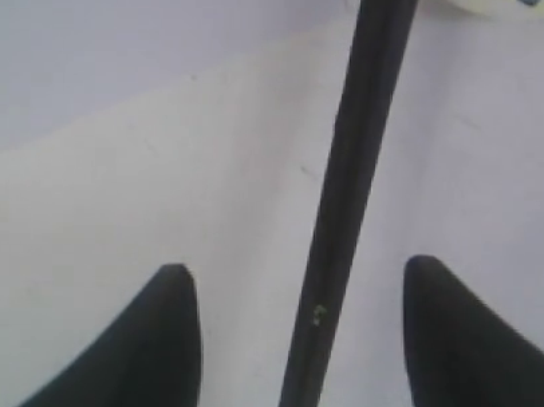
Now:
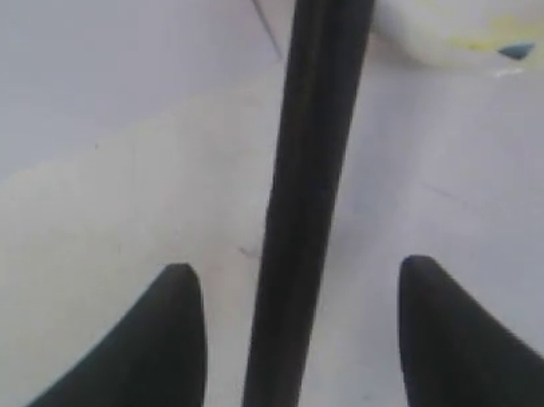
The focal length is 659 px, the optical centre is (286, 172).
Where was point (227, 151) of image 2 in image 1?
[300, 86]
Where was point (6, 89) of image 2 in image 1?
[129, 31]
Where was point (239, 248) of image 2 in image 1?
[301, 167]
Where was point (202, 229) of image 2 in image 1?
[276, 151]
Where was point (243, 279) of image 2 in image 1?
[305, 194]
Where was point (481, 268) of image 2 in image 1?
[499, 187]
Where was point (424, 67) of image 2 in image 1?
[459, 19]
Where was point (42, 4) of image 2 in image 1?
out of view
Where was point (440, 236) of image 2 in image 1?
[467, 159]
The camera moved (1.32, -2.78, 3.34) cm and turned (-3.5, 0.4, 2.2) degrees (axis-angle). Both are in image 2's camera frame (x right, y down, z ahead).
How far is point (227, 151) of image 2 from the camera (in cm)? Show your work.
Match in image 1: (300, 86)
Lens distortion: small
Corrected for the turn = (300, 86) rotated by (3.5, -0.4, -2.2) degrees = (291, 44)
Parallax in y = 44 − 151 = -107 px
Pixels from centre = 44 − 172 = -128 px
Depth = (focal length × move down − pixels from centre × move ahead) / parallax = (659 × (-2.78) − (-128) × 3.34) / (-107) = (-1832.02 − (-427.52)) / (-107) = -1404.5 / (-107) = 13.1 cm
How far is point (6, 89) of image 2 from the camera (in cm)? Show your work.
Match in image 1: (129, 31)
Lens distortion: small
Corrected for the turn = (129, 31) rotated by (3.5, -0.4, -2.2) degrees = (116, -6)
Parallax in x = 116 − 6 = 110 px
Pixels from centre = 116 − 286 = -170 px
Depth = (focal length × move right − pixels from centre × move ahead) / parallax = (659 × 1.32 − (-170) × 3.34) / 110 = (869.88 − (-567.8)) / 110 = 1437.68 / 110 = 13.1 cm
